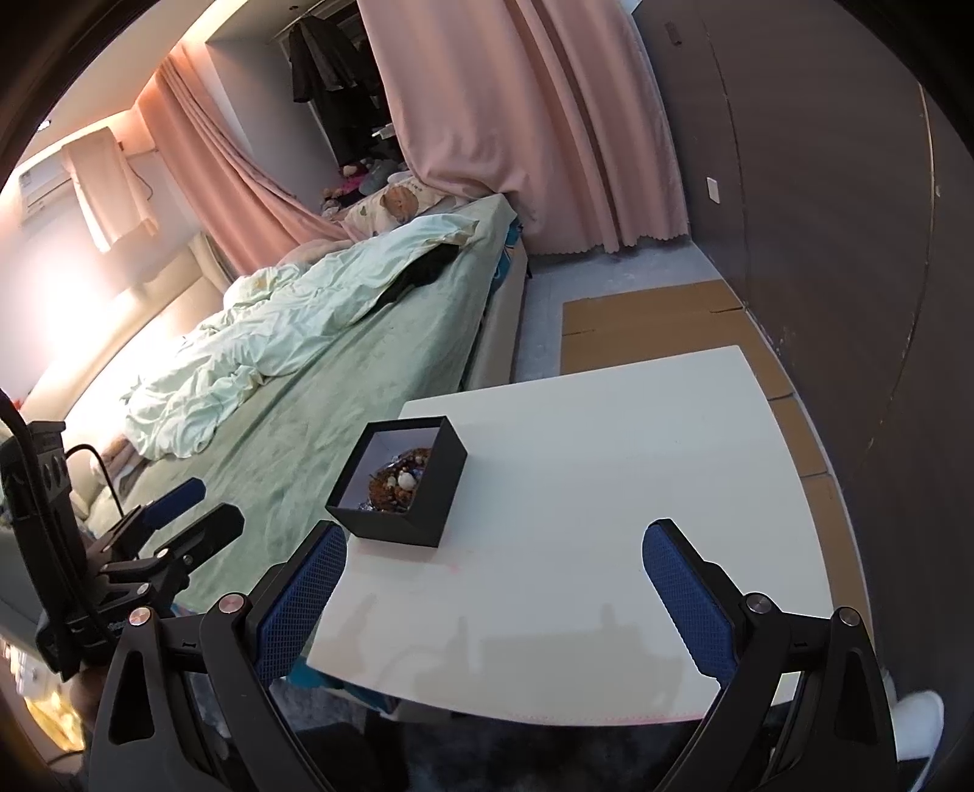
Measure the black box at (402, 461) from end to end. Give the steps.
Physical size ~ 12.9 cm
Edges: (377, 539), (416, 418)
Size in pixels = sqrt((416 - 377)**2 + (539 - 418)**2) = 127 px
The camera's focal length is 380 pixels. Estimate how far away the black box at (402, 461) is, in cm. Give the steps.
Depth = focal length * physical size / size in pixels = 380 * 12.9 / 127 = 38.6 cm
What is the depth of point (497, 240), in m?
1.165
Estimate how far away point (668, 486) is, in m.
0.289
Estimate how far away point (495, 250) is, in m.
1.114
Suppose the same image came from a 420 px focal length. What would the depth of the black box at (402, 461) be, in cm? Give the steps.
Depth = focal length * physical size / size in pixels = 420 * 12.9 / 127 = 42.7 cm
